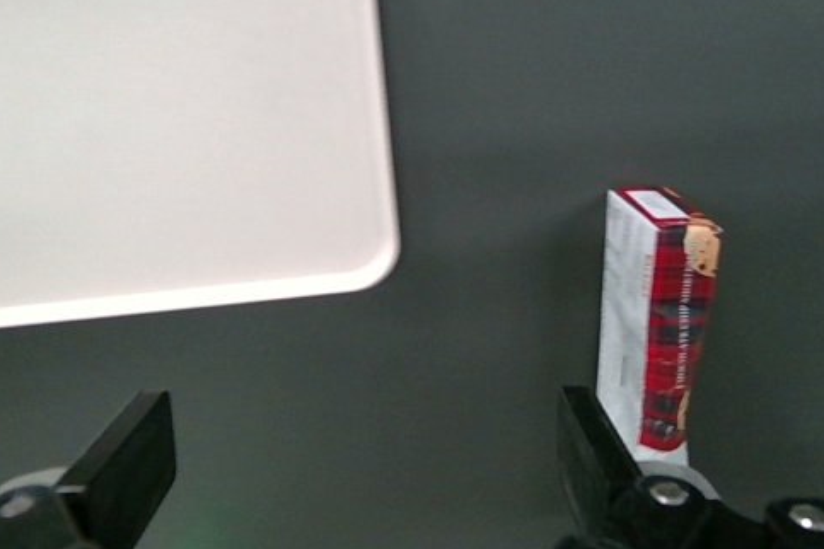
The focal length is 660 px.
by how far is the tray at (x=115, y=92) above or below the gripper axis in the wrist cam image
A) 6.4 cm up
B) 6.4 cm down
A) 6.4 cm up
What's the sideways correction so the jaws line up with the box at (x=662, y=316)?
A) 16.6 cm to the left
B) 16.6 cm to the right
B) 16.6 cm to the right
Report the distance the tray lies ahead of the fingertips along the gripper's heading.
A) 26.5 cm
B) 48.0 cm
A) 26.5 cm
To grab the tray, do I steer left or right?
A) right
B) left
B) left
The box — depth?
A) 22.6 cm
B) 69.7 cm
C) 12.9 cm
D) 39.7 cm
D) 39.7 cm
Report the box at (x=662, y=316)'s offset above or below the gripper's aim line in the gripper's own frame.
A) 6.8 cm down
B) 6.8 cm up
A) 6.8 cm down
